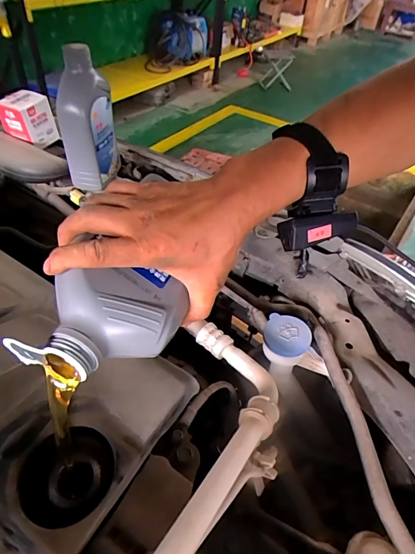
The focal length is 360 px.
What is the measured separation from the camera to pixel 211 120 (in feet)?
8.929

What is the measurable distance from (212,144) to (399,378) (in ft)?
7.931

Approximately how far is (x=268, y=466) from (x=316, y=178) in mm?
260

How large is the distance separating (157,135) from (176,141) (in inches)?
11.09

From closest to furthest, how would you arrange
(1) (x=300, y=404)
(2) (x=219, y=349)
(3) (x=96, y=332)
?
1. (3) (x=96, y=332)
2. (2) (x=219, y=349)
3. (1) (x=300, y=404)

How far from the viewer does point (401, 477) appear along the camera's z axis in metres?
0.352

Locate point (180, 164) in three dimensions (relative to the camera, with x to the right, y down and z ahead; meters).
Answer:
(-0.056, -0.229, 0.746)

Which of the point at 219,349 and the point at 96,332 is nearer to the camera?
the point at 96,332

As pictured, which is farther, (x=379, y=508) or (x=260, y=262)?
(x=260, y=262)

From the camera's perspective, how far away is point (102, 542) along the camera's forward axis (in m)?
0.299

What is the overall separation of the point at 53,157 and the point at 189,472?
1.929ft

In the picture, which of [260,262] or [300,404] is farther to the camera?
[260,262]

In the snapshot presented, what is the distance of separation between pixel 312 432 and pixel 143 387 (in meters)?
0.287

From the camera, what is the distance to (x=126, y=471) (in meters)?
0.305

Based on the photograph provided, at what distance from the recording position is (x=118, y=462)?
313 mm

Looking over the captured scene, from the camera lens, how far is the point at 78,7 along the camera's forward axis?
2.020 meters

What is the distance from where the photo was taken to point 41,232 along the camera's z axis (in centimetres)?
75.1

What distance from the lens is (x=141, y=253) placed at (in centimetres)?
27.5

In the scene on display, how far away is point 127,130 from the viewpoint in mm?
2490

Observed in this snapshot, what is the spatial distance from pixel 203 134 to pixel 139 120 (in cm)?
48.7

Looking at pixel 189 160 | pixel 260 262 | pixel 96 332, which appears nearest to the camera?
pixel 96 332

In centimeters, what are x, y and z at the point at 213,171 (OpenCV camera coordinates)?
(3.6, -68.0, 235.5)

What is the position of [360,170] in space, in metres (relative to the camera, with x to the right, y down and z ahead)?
(0.133, -0.093, 0.316)
